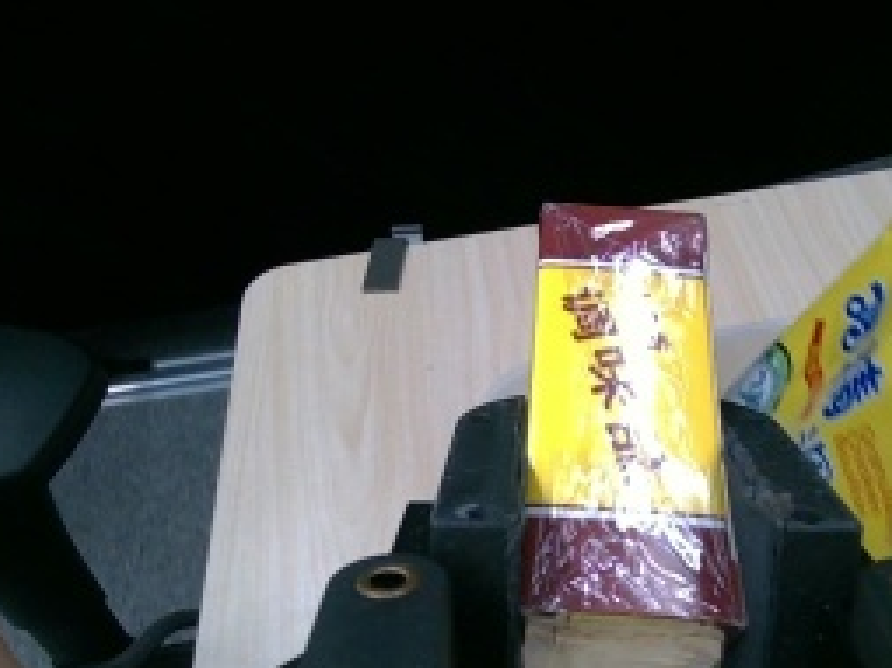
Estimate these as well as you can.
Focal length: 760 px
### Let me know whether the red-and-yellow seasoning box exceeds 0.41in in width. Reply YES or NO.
YES

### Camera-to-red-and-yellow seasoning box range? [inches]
3.2

